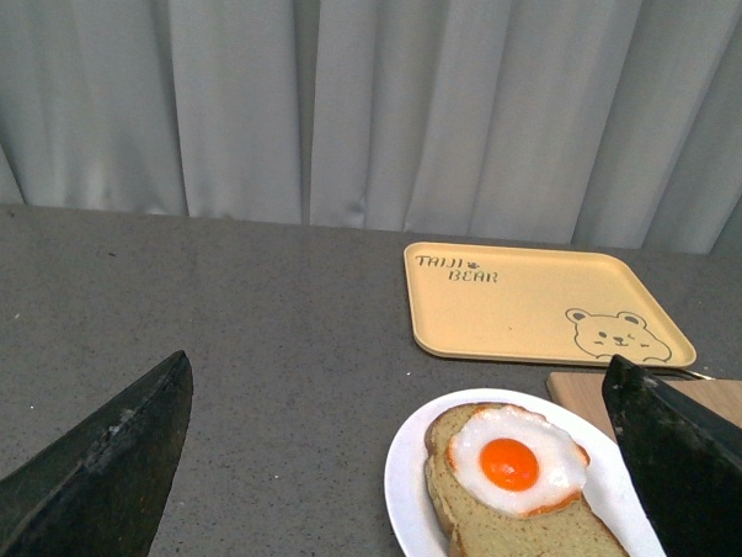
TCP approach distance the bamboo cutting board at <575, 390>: 27.4 centimeters
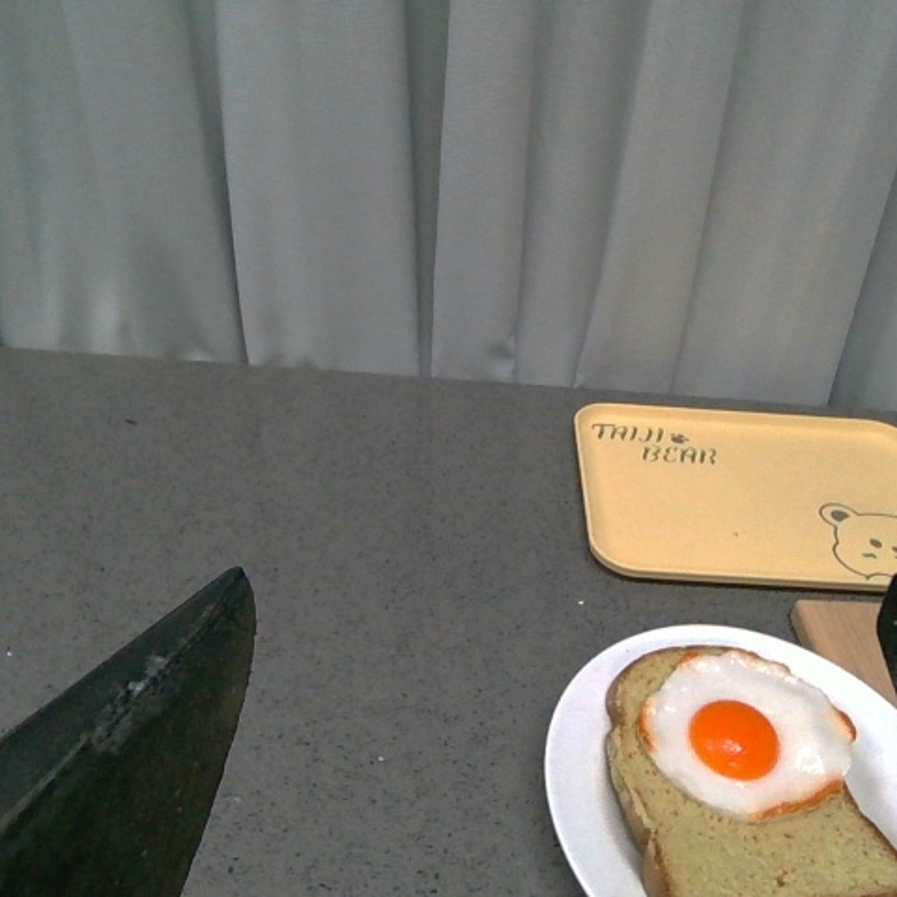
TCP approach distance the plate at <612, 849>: 12.0 centimeters
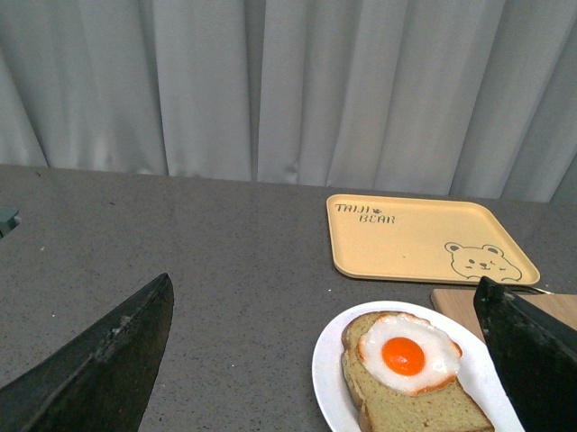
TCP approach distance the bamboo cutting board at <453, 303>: 27.3 centimeters
